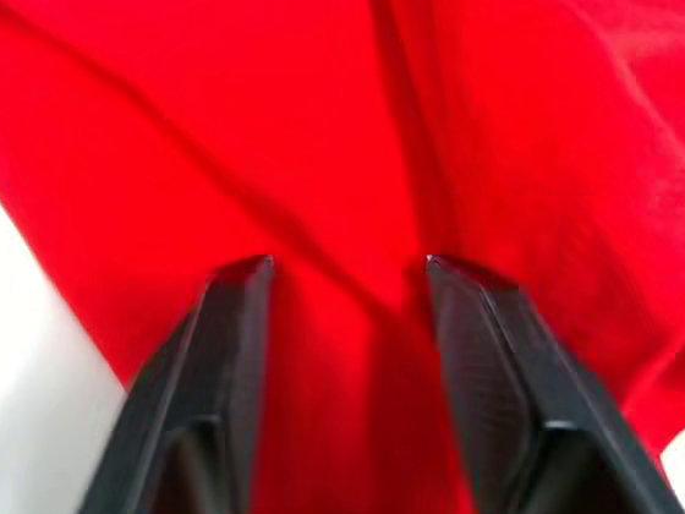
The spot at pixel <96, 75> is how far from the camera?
10 cm

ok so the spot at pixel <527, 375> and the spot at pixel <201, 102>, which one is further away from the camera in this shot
the spot at pixel <201, 102>

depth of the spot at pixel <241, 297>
7 cm

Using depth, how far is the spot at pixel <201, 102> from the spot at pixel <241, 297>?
5 cm

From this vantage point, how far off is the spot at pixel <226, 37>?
10 cm

